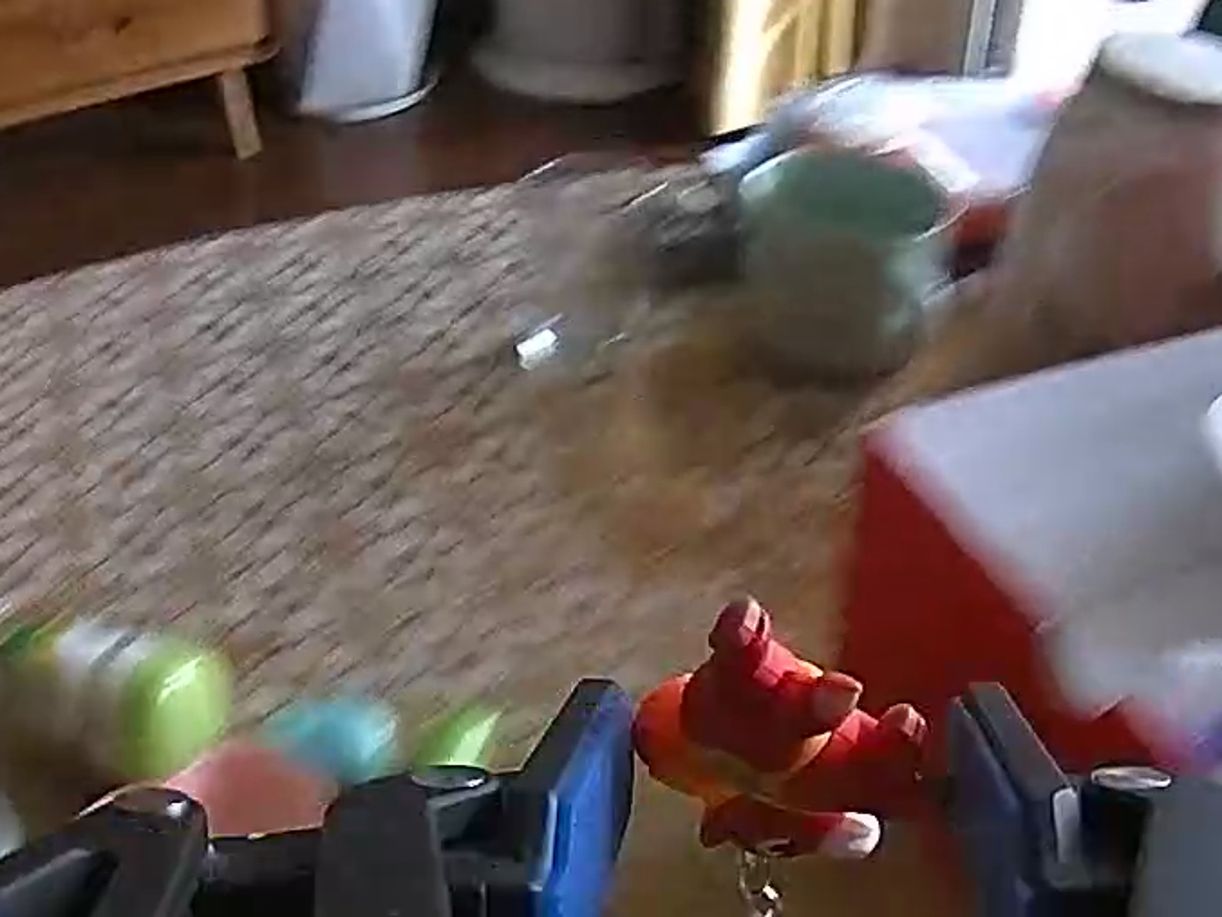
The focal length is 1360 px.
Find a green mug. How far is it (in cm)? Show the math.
Location: (848, 241)
Edges: (744, 257), (951, 274)
Size in pixels = sqrt((951 - 744)^2 + (274 - 257)^2) = 208 px
Actual size: about 8.6 cm
Distance from the camera = focal length * actual size / size in pixels = 1360 * 8.6 / 208 = 56.2 cm
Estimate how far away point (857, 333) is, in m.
0.56
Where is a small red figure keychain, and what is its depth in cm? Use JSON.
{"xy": [767, 738], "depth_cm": 14.1}
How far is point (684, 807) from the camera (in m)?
0.39
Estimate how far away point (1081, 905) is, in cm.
9.7
